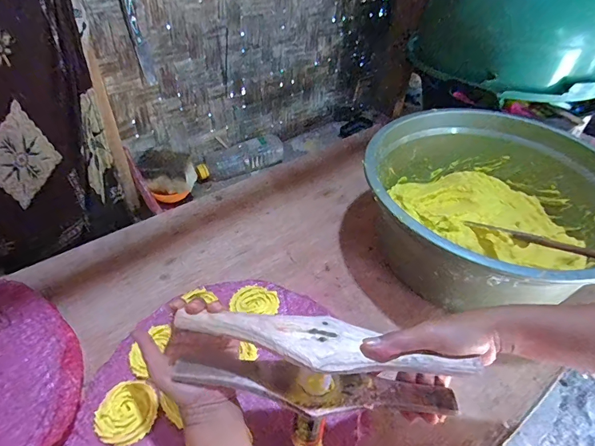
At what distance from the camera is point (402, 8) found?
109.8cm

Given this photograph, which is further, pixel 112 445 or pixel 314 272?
pixel 314 272

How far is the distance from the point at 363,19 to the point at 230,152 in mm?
542

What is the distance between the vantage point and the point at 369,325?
0.62m

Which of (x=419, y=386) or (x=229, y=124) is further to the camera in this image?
(x=229, y=124)

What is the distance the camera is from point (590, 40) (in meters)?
0.76

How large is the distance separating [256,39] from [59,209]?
0.57 meters

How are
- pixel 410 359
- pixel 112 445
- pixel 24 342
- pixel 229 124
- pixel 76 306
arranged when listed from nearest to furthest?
pixel 410 359 → pixel 112 445 → pixel 24 342 → pixel 76 306 → pixel 229 124

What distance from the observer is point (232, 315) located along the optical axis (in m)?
0.38

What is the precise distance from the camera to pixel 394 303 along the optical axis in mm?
664

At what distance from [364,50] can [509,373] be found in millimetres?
955

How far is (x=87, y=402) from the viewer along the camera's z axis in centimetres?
50.1

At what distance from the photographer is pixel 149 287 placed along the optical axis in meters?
0.66

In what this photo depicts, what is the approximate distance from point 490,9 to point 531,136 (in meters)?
0.32

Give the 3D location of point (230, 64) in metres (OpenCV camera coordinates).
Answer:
(-0.156, -0.373, 0.906)

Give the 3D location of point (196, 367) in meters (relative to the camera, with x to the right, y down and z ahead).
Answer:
(-0.108, 0.155, 0.412)

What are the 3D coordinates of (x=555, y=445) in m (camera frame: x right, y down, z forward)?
(0.917, 0.791, 1.374)

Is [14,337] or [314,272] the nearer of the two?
[14,337]

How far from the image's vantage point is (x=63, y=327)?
21.71 inches

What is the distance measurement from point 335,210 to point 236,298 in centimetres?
30.6

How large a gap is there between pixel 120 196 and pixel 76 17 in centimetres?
30.0

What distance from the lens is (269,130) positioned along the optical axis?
1.08 metres

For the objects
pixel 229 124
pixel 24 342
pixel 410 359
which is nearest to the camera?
pixel 410 359
